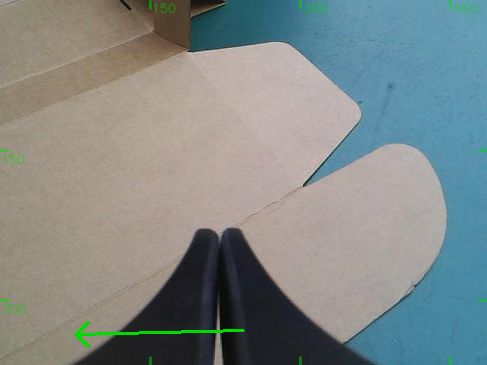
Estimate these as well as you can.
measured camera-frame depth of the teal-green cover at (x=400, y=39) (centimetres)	45.0
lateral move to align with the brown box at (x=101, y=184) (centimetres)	left by 9.1
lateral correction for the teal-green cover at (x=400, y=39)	right
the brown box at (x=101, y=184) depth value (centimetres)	33.9
